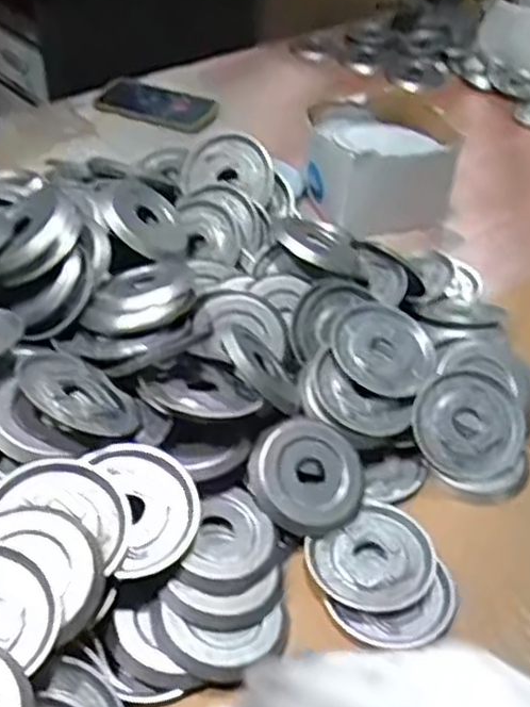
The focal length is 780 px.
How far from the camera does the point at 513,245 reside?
34.92 inches

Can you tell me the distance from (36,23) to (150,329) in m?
1.781

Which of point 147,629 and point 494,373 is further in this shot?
point 494,373

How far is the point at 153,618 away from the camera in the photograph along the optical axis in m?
0.467

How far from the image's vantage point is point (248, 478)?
1.747 feet

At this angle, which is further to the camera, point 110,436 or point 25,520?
point 110,436

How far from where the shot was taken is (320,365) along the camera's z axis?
0.591 metres

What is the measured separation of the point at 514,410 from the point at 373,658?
292mm

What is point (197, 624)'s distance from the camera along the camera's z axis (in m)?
0.464

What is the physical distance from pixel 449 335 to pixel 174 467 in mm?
284

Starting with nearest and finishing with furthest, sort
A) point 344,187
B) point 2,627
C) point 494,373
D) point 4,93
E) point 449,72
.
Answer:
point 2,627
point 494,373
point 344,187
point 449,72
point 4,93

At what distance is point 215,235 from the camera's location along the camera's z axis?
0.711 metres

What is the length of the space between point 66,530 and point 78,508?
0.066 ft

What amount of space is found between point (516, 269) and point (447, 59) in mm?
676

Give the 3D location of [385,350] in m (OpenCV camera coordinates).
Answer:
(0.097, -0.002, 0.625)

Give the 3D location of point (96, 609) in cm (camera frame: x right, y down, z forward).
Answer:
(-9.6, 14.5, 43.9)

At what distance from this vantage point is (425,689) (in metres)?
0.343

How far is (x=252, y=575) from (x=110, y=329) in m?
0.218

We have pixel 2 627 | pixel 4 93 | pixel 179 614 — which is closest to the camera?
pixel 2 627

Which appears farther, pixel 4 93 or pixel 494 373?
pixel 4 93

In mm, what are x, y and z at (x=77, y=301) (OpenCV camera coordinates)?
(-144, -39, 608)

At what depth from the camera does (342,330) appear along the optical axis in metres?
0.621

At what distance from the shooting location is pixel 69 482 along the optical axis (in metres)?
0.480
